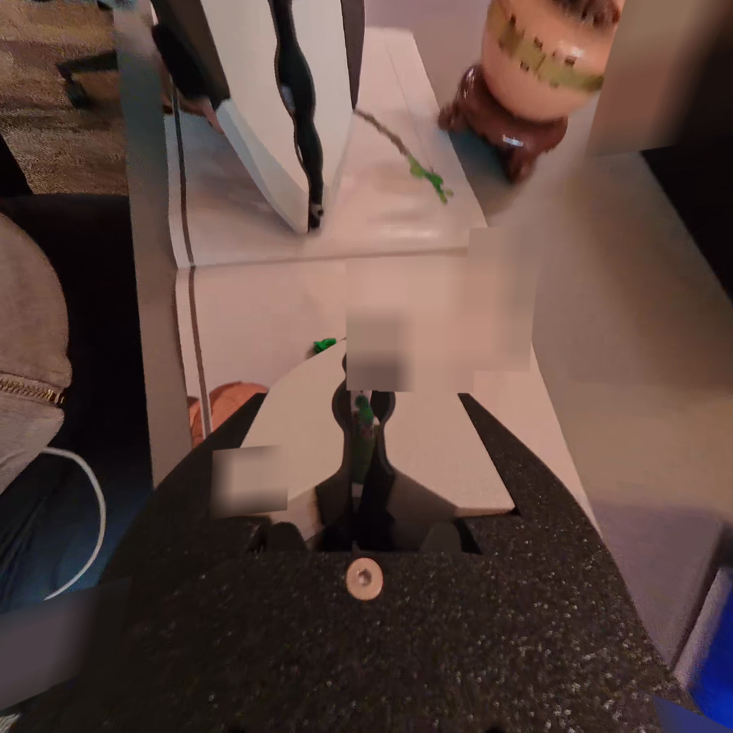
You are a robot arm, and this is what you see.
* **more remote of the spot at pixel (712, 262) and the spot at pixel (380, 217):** spot at pixel (712, 262)
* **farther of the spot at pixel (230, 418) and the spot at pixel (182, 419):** spot at pixel (182, 419)
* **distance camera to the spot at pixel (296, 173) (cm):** 13.6
